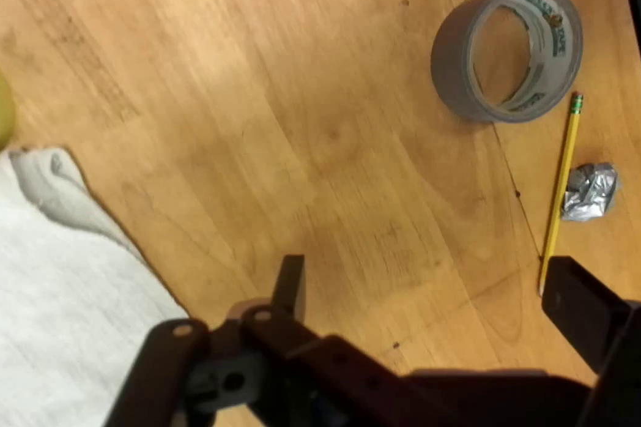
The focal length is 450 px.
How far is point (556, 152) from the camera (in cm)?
38.5
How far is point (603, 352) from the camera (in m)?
0.127
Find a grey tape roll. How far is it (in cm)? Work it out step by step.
Position in the image: (545, 10)
Opposite edges: (431, 54), (581, 54)
Apparent size = 581 - 431 = 150 px
Physical size: about 10.2 cm
Distance = focal length * physical size / apparent size = 450 * 10.2 / 150 = 30.6 cm
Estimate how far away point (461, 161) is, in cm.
36.6
